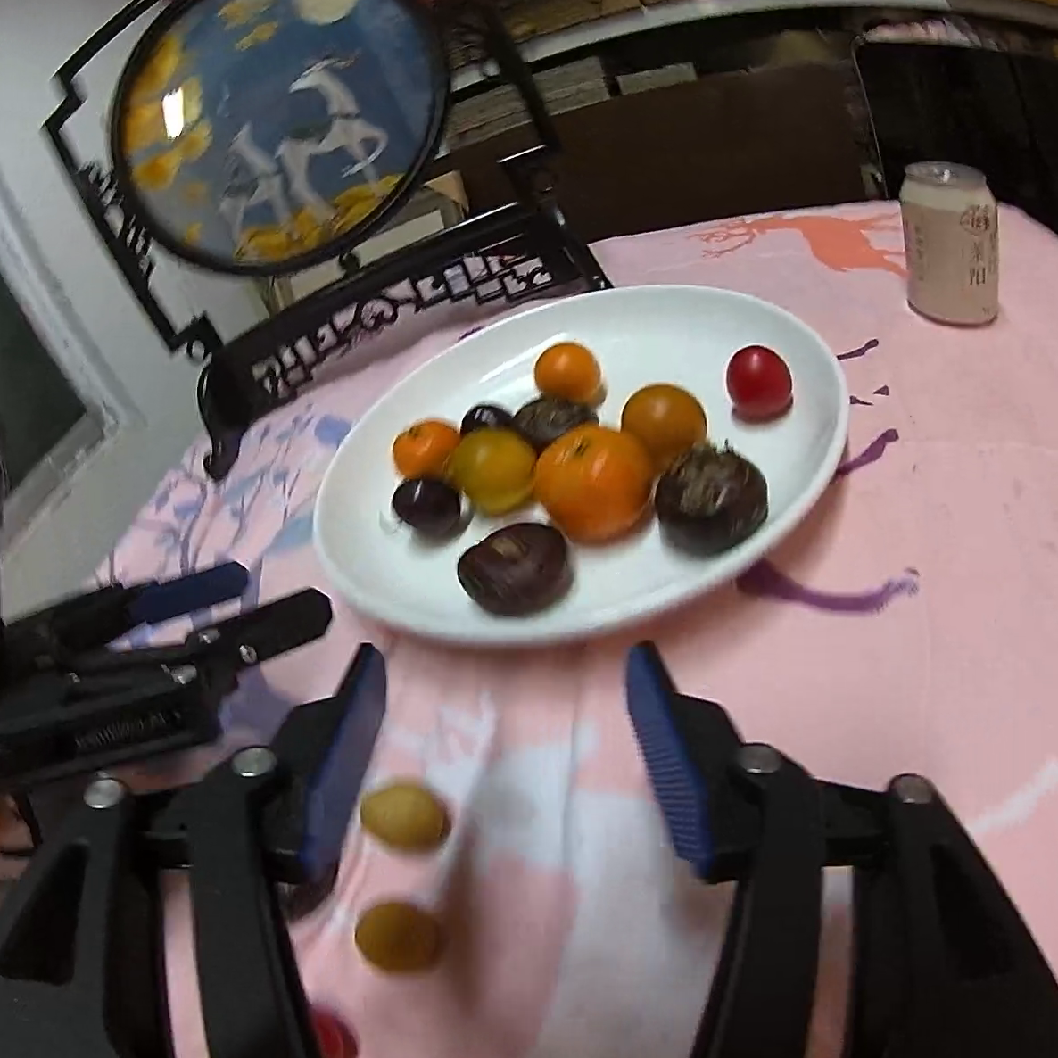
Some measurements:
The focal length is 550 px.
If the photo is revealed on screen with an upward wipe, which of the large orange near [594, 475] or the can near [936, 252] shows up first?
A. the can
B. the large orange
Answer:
B.
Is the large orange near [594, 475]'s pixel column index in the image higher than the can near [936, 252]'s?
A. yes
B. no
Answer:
B.
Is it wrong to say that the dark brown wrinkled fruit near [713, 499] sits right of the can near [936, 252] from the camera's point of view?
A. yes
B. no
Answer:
A.
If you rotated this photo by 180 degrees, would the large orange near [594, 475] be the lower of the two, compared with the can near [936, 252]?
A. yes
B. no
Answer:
B.
